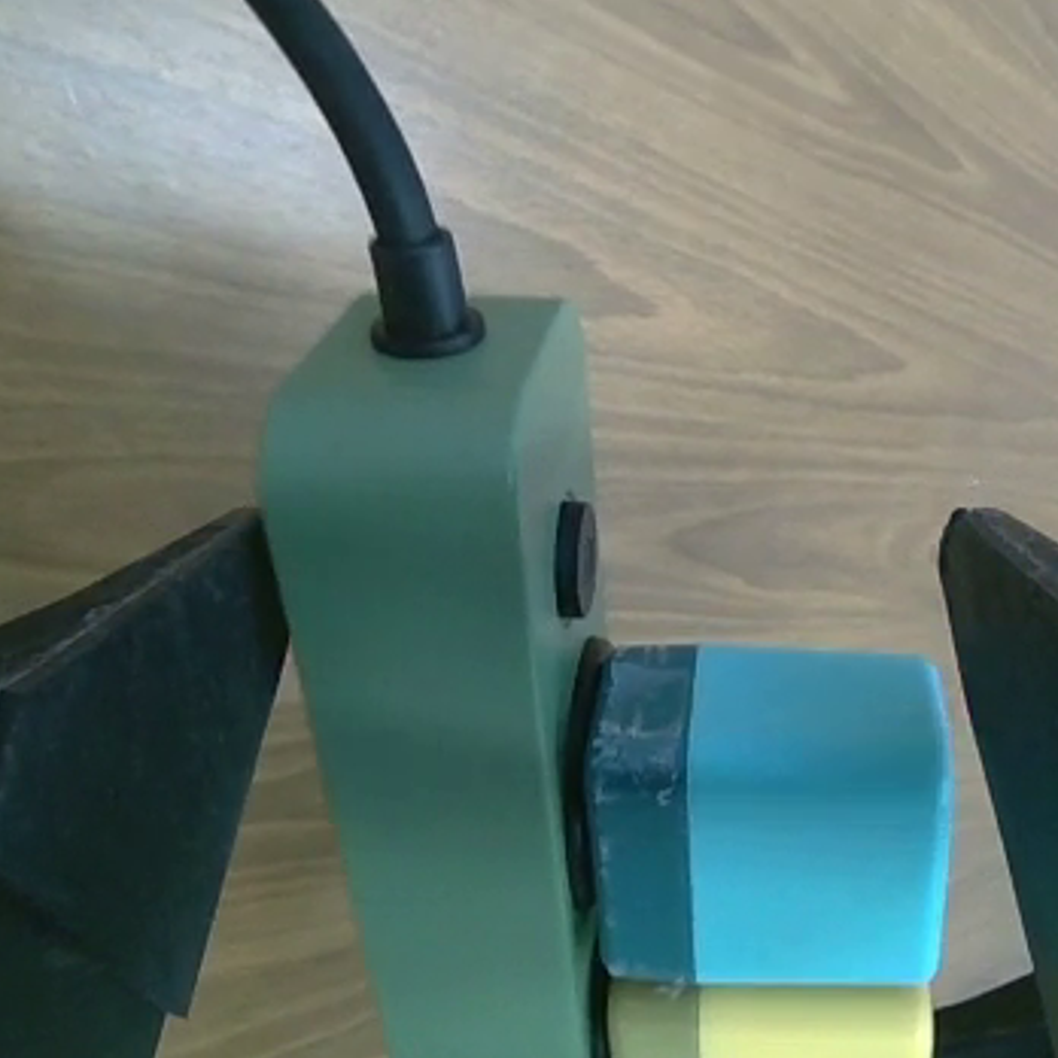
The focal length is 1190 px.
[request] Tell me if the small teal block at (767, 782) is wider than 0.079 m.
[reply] no
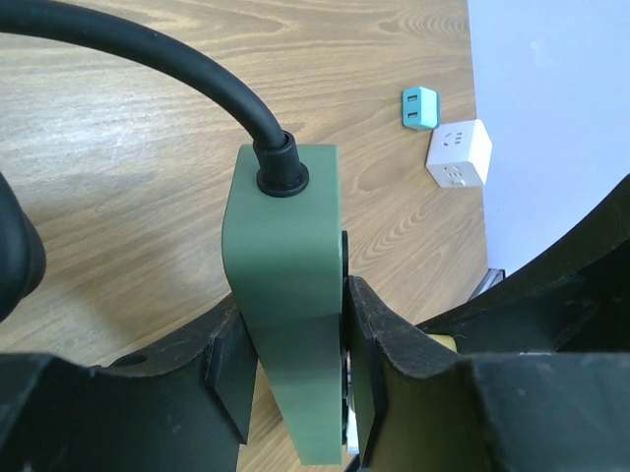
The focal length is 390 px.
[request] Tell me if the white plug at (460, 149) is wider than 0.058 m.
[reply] yes
